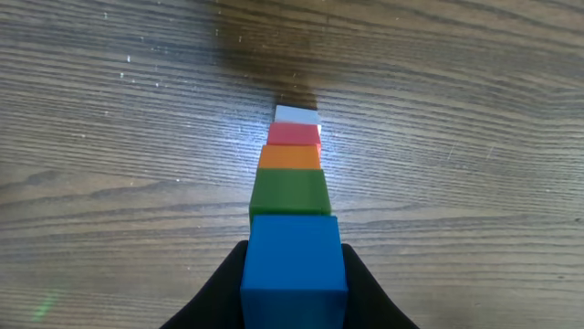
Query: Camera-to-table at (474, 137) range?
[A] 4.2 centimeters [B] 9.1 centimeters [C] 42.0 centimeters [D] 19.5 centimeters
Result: D
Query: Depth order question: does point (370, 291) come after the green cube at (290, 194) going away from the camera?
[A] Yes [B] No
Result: B
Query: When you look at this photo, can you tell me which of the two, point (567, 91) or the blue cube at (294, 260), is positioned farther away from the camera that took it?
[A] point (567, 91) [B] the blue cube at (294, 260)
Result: A
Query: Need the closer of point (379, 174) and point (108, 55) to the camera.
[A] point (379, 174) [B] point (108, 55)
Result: B
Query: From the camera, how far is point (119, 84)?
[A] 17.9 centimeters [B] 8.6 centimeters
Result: A
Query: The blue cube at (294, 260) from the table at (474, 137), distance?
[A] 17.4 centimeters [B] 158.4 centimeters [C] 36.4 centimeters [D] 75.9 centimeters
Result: A
